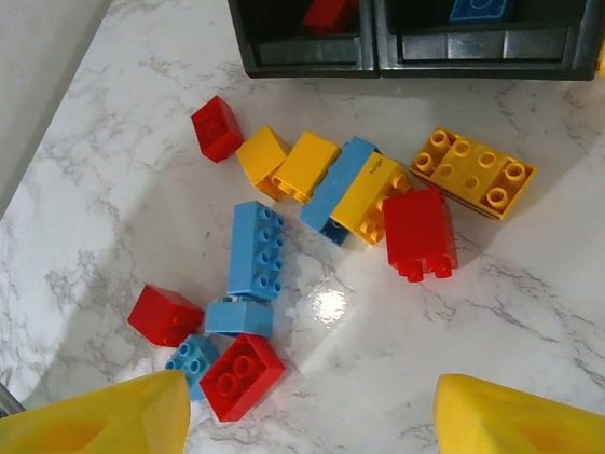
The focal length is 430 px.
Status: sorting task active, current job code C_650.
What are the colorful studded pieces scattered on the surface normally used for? They are toy pieces that snap together for building things.
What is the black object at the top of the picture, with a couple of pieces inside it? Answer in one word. Bin
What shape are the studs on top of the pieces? Round, like short cylinders
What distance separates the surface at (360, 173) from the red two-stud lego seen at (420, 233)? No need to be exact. 2 inches
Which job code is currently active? C_650
